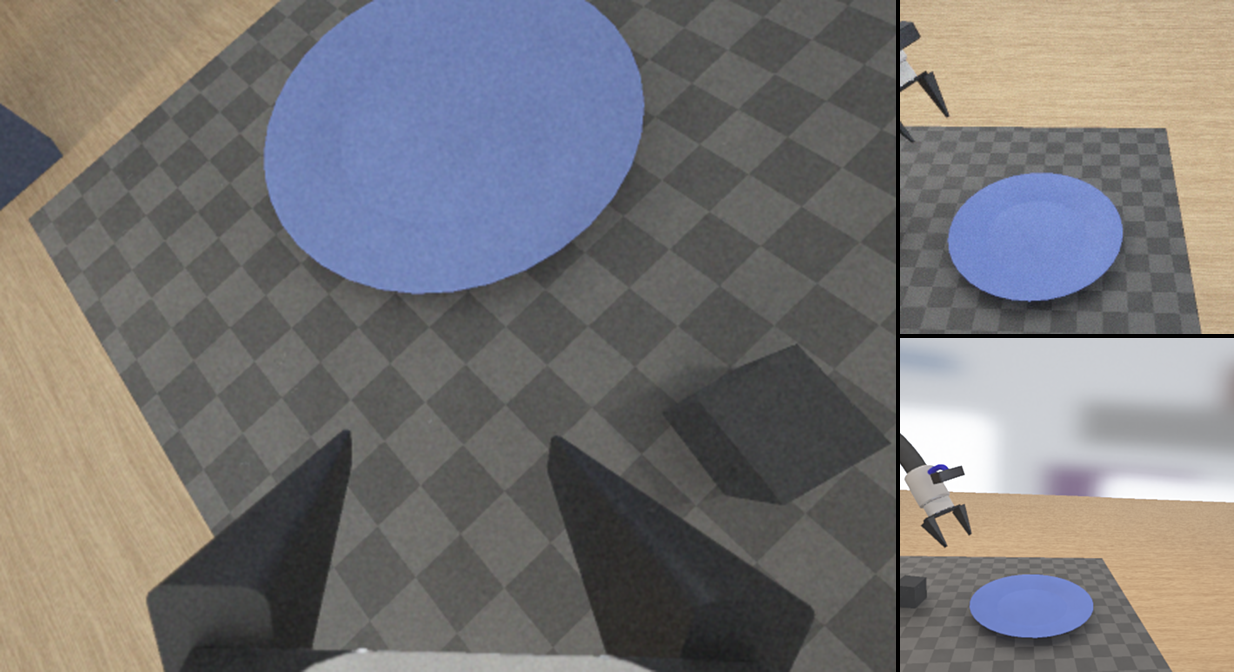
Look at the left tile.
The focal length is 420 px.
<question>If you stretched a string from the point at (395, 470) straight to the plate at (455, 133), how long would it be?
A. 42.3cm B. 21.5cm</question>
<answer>B</answer>
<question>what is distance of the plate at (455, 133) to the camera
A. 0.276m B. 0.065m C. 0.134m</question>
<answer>A</answer>
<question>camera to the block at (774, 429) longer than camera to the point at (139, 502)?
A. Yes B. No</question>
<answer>B</answer>
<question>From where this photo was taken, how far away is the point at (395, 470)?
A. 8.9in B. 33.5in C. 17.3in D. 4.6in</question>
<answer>A</answer>
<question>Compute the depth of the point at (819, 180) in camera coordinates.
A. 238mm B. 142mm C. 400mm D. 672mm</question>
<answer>A</answer>
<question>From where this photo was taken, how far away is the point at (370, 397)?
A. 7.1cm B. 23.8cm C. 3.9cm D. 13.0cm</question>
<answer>B</answer>
